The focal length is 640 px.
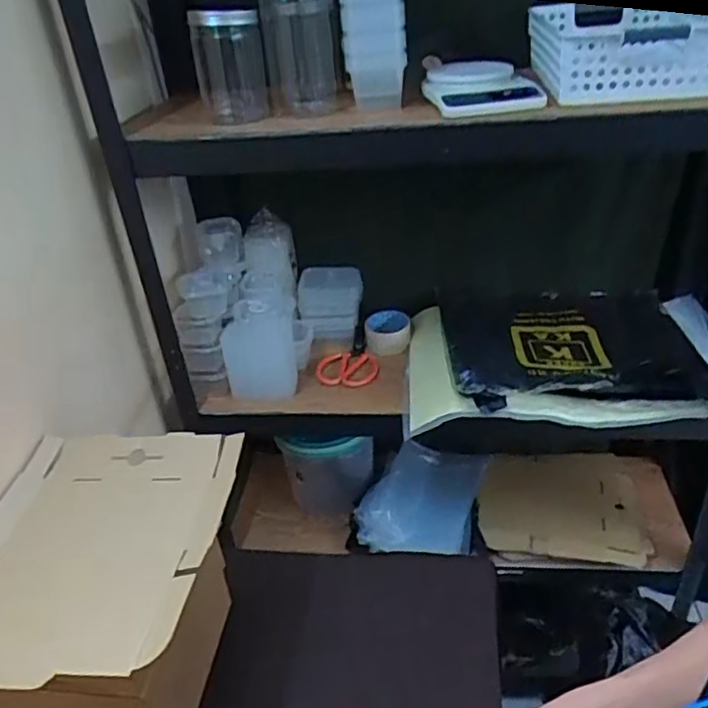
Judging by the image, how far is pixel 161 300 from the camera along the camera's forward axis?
1.013 metres

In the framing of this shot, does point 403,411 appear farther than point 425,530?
No

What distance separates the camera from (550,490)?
1.296 m

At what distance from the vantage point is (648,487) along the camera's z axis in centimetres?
129.1

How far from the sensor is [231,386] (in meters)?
1.097

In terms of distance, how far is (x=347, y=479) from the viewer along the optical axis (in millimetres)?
1356

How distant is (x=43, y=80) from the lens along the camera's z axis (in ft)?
2.574

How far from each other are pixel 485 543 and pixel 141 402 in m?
0.680

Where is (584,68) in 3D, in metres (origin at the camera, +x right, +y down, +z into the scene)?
(0.272, -0.337, 0.761)

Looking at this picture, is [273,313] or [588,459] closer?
[273,313]

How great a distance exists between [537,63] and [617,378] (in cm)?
50.3

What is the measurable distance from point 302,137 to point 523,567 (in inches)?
34.45

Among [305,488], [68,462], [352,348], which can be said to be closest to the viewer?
[68,462]

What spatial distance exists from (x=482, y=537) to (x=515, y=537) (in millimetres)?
60

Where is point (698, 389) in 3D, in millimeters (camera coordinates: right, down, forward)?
(504, 52, 941)

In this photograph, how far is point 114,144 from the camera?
88.0 centimetres

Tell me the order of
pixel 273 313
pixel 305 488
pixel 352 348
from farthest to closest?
pixel 305 488 → pixel 352 348 → pixel 273 313

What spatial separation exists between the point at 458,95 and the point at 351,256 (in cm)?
35.7

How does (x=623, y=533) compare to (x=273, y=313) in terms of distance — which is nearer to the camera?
(x=273, y=313)

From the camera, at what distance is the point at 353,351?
1.184m

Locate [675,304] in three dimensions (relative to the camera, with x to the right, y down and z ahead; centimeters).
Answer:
(58.4, -9.1, 117.2)

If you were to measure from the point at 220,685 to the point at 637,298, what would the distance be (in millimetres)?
941

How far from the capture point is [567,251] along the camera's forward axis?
3.830 feet
